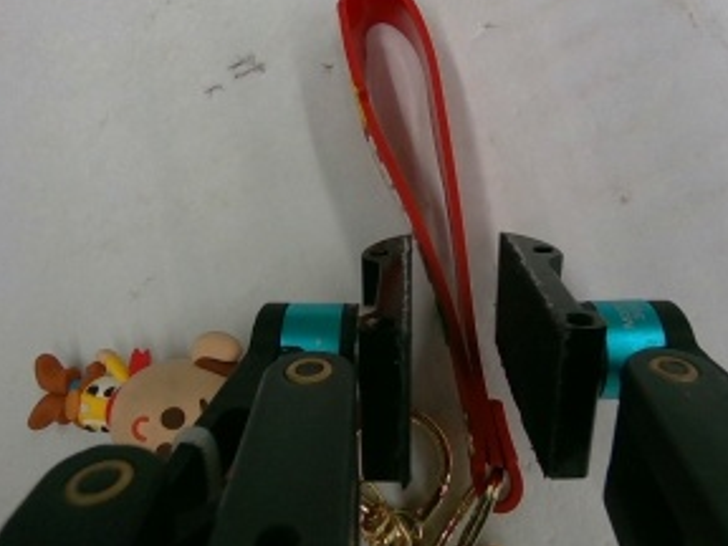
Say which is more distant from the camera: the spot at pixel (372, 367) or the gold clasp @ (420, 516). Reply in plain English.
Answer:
Ranking the spot at pixel (372, 367) and the gold clasp @ (420, 516) by depth, the farther comes out as the gold clasp @ (420, 516).
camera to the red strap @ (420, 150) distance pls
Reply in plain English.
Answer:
From the viewpoint of this photo, the red strap @ (420, 150) is 12.2cm away.
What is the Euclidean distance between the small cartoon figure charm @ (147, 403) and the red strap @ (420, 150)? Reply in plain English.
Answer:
Between the small cartoon figure charm @ (147, 403) and the red strap @ (420, 150), the distance is 7.6cm.
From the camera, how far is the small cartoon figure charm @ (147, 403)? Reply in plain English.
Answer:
The estimated depth of the small cartoon figure charm @ (147, 403) from the camera is 10.5cm.
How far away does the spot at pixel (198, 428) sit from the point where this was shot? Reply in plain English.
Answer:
The spot at pixel (198, 428) appears at a camera distance of 6.5cm.
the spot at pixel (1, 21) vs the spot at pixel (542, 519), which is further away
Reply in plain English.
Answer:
Of the pair the spot at pixel (1, 21) and the spot at pixel (542, 519), the one farther out is the spot at pixel (1, 21).
